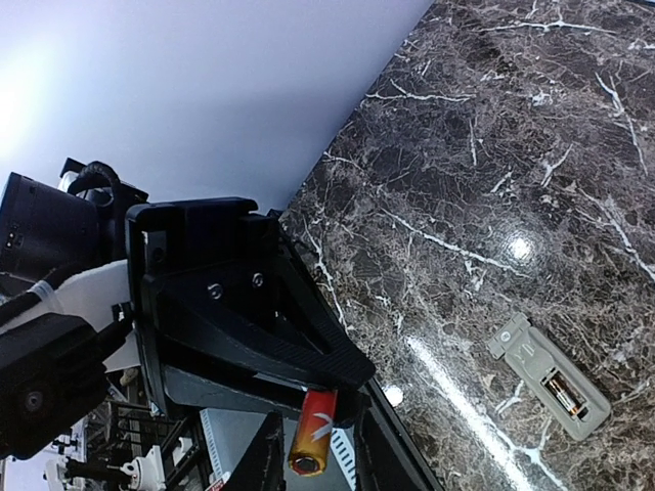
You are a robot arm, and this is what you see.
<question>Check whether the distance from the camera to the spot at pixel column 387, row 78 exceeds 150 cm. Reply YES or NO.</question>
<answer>NO.</answer>
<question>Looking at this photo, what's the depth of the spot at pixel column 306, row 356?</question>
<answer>11 cm.</answer>
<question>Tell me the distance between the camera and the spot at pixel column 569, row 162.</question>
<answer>34 cm.</answer>
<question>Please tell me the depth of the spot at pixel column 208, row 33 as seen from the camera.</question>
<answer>58 cm.</answer>
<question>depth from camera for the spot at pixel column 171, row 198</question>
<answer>73 cm.</answer>
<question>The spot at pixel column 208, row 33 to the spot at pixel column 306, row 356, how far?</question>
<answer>69 cm.</answer>
